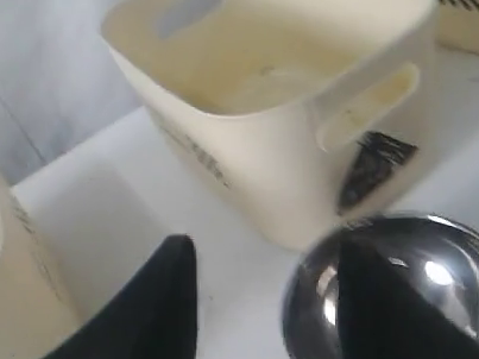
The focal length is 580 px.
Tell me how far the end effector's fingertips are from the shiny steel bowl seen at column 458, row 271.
219 mm
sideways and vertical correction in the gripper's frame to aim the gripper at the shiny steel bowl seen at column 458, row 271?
101 mm to the right, then 110 mm down
